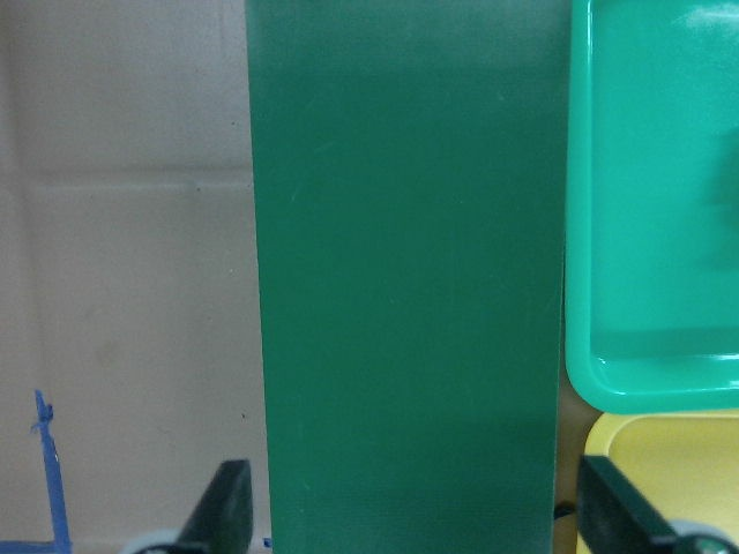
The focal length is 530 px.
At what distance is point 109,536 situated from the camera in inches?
14.19

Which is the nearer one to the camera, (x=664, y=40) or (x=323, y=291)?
(x=323, y=291)

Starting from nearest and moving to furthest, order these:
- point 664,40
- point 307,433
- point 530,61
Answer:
point 530,61
point 307,433
point 664,40

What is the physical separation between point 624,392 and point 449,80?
0.675 ft

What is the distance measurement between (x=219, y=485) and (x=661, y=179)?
30.4cm

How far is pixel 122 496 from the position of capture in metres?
0.356

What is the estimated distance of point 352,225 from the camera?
0.834 ft

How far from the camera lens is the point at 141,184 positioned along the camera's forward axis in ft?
1.058

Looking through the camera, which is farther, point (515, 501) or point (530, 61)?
point (515, 501)

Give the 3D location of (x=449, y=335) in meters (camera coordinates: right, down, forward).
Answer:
(0.036, 0.031, 0.265)

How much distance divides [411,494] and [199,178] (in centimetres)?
21.8

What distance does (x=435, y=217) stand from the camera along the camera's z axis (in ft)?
0.835

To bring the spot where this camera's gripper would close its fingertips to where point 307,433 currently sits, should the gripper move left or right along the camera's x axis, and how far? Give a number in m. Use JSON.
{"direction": "left", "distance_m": 0.046}

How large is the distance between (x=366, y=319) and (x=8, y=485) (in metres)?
0.285

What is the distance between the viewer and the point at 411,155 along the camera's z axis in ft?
0.818

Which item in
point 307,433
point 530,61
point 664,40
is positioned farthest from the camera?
point 664,40

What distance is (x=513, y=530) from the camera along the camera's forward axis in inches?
11.11

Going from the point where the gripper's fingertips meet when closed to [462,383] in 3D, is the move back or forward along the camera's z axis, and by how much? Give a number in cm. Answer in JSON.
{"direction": "forward", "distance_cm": 10.9}

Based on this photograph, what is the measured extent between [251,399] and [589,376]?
209 mm

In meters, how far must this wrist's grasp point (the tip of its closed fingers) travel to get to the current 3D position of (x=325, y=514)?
0.141

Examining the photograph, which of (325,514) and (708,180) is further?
(708,180)

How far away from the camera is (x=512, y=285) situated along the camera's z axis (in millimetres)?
261

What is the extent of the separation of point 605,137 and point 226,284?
24.6 cm

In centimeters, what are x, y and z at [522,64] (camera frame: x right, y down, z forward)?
(6.7, -9.6, 24.3)

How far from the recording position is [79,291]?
33.3 cm

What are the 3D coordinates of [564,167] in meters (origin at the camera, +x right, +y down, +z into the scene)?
(0.089, -0.050, 0.252)

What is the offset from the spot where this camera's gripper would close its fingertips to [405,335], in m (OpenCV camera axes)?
(0.004, -0.029, 0.104)
